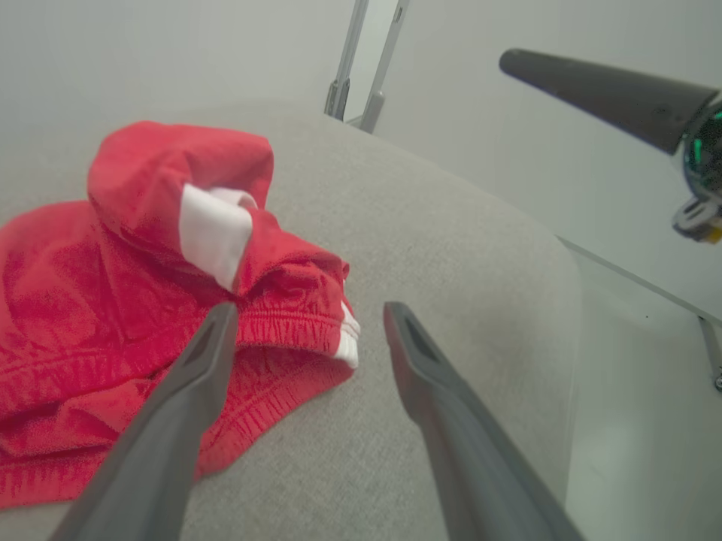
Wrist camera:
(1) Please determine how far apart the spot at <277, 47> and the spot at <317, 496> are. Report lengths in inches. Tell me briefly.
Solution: Measured point to point, the spot at <277, 47> and the spot at <317, 496> are 38.5 in apart.
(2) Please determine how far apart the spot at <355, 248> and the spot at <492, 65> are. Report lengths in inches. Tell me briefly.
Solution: Measured point to point, the spot at <355, 248> and the spot at <492, 65> are 35.9 in apart.
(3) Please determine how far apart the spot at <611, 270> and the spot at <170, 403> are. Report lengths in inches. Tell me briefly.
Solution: Measured point to point, the spot at <611, 270> and the spot at <170, 403> are 46.5 in apart.
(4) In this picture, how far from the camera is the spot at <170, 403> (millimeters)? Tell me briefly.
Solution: Looking through the camera, the spot at <170, 403> is about 67 mm away.
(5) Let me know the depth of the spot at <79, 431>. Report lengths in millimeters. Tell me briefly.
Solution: The spot at <79, 431> appears at a camera distance of 119 mm.
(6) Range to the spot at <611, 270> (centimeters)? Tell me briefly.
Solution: The estimated depth of the spot at <611, 270> from the camera is 103.1 cm.
